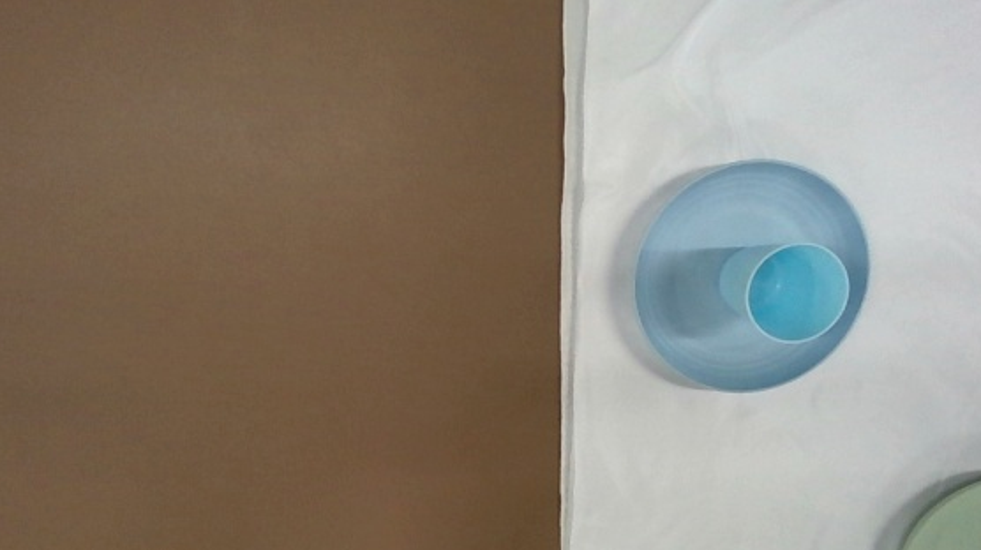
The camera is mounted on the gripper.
Is the claim 'the cup located at (794, 289) is not on the right side of the photo' correct? Answer: no
If a slot were just wide enough for the plate located at (685, 293) to pass through, could the cup located at (794, 289) pass through it too? Answer: yes
